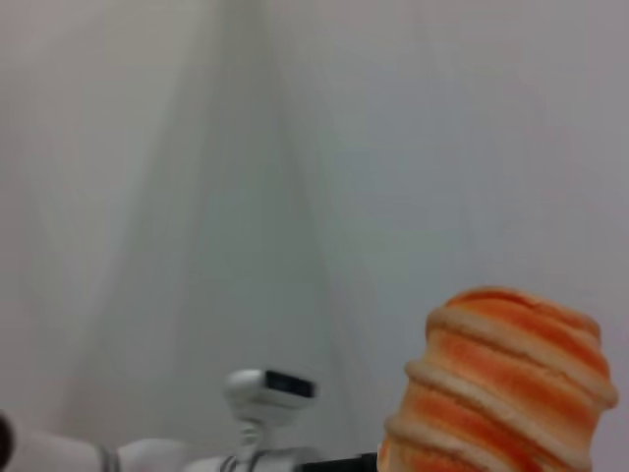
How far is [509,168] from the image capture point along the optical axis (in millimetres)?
713

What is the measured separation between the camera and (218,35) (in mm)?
859

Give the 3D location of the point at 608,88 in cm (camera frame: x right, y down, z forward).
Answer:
(30.8, -15.9, 64.4)

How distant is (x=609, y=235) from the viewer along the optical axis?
2.131 ft

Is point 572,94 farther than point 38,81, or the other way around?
point 38,81

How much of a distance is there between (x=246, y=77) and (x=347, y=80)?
146 millimetres

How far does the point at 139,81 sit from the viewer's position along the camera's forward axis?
0.871 meters

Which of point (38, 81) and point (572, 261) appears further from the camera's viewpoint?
point (38, 81)

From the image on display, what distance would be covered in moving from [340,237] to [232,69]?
0.287 m

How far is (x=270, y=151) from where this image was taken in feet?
2.827

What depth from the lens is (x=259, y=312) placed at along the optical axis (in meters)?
0.845

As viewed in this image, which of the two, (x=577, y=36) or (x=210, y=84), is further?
(x=210, y=84)

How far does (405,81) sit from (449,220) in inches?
7.67

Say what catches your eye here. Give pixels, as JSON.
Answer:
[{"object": "striped bread", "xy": [495, 389]}]

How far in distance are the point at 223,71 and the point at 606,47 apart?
1.631 ft

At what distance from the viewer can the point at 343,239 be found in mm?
855

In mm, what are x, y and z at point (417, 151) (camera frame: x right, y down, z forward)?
(126, -112, 783)

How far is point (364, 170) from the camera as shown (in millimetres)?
830
